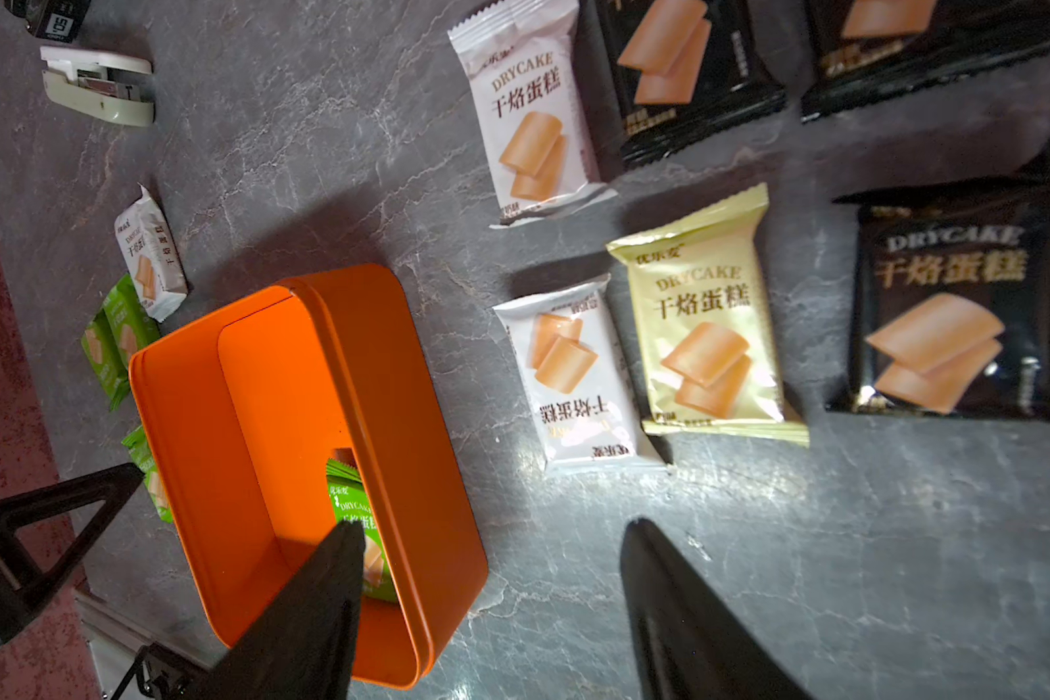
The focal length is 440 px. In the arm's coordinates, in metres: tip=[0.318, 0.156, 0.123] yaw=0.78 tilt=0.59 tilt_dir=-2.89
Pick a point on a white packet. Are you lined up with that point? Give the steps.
White packet: pixel (576, 380)
Spot straight below the gripper: (612, 391)
Offset right in the image ~ -0.016 m
Offset up in the image ~ 0.001 m
Image right, in the arm's axes = (cos(yaw), sin(yaw)) = (cos(0.78), sin(0.78)) = (0.711, 0.703)
Image up, in the arm's axes = (-sin(yaw), cos(yaw)) = (-0.703, 0.711)
Move = offset right * image right + offset up * image up = -0.016 * (0.711, 0.703) + 0.001 * (-0.703, 0.711) = (-0.012, -0.011) m
Target = tip + move = (0.318, 0.156) + (-0.012, -0.011) = (0.306, 0.145) m
Length of the move = sqrt((-0.012)**2 + (-0.011)**2) = 0.016 m
Lined up (within 0.02 m)? 0.016 < 0.02, so yes
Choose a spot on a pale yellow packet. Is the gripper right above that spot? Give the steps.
Pale yellow packet: pixel (699, 290)
Spot straight below the gripper: (612, 391)
Offset right in the image ~ 0.028 m
Offset up in the image ~ 0.041 m
Image right, in the arm's axes = (cos(yaw), sin(yaw)) = (cos(0.78), sin(0.78)) = (0.711, 0.703)
Image up, in the arm's axes = (-sin(yaw), cos(yaw)) = (-0.703, 0.711)
Move = offset right * image right + offset up * image up = 0.028 * (0.711, 0.703) + 0.041 * (-0.703, 0.711) = (-0.009, 0.049) m
Target = tip + move = (0.318, 0.156) + (-0.009, 0.049) = (0.309, 0.205) m
Length of the move = sqrt((-0.009)**2 + 0.049**2) = 0.050 m
Lined up (within 0.02 m)? 0.050 >= 0.02, so no
